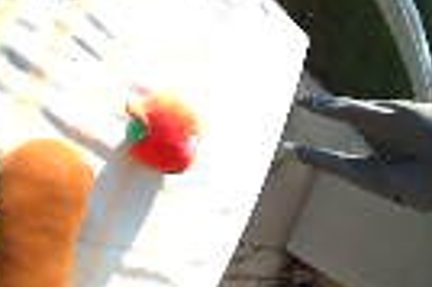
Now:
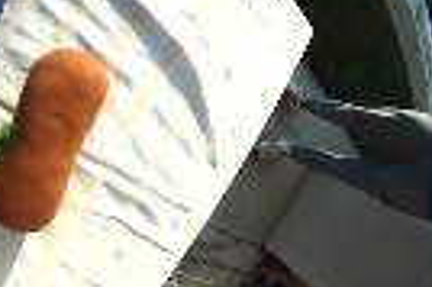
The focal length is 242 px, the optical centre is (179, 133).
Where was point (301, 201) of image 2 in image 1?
[314, 199]
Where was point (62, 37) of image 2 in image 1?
[28, 118]
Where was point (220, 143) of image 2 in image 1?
[227, 192]
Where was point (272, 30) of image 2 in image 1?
[267, 51]
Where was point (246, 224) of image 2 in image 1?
[264, 230]
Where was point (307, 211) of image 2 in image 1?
[322, 208]
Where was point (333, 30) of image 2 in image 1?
[317, 21]
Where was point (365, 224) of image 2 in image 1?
[382, 211]
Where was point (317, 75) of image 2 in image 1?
[309, 70]
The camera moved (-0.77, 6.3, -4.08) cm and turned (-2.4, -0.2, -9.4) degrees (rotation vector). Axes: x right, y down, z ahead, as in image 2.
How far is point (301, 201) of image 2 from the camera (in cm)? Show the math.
In image 1: (314, 199)
Lens distortion: too large to triangulate
Depth ~ 170.4 cm
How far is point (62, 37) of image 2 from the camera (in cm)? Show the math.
In image 1: (28, 118)
Lens distortion: too large to triangulate
Depth ~ 25.6 cm
